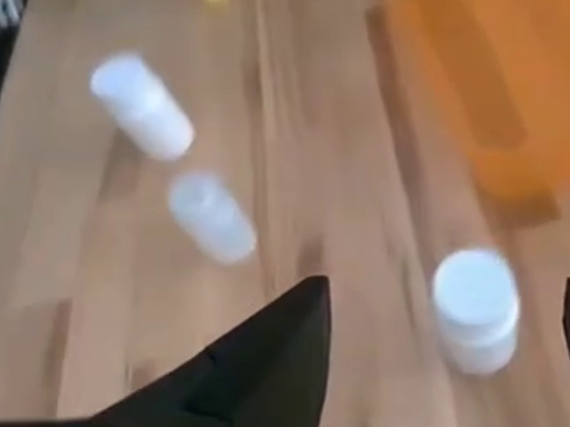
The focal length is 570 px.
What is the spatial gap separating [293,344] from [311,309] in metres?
0.011

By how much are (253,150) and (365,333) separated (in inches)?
6.37

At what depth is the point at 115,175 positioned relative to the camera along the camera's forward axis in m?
0.440

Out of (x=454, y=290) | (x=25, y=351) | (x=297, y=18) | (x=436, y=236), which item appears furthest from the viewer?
(x=297, y=18)

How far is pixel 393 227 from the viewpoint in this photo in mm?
343

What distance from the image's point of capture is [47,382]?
365mm

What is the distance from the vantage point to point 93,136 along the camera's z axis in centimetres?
46.9

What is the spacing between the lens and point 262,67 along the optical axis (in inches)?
17.92

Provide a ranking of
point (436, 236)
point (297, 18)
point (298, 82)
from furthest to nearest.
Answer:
point (297, 18)
point (298, 82)
point (436, 236)

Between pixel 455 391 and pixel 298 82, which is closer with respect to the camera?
pixel 455 391

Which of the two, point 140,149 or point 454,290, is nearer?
point 454,290

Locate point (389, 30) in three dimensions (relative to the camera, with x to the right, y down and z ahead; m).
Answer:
(0.082, -0.144, 0.434)

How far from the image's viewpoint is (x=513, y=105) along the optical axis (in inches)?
14.12

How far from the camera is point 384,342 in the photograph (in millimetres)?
307

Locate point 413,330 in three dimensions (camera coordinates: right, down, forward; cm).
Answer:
(7.1, 6.4, 30.4)

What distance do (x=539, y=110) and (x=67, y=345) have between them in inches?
13.10

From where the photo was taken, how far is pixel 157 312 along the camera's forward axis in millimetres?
366

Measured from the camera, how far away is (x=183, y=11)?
0.524 metres

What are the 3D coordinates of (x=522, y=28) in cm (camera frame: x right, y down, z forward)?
(17.5, -13.8, 39.1)

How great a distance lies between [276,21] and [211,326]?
10.39 inches

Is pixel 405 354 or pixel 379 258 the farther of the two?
pixel 379 258

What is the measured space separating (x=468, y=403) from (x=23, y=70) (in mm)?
468

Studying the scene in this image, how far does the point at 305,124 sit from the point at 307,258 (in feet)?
0.355
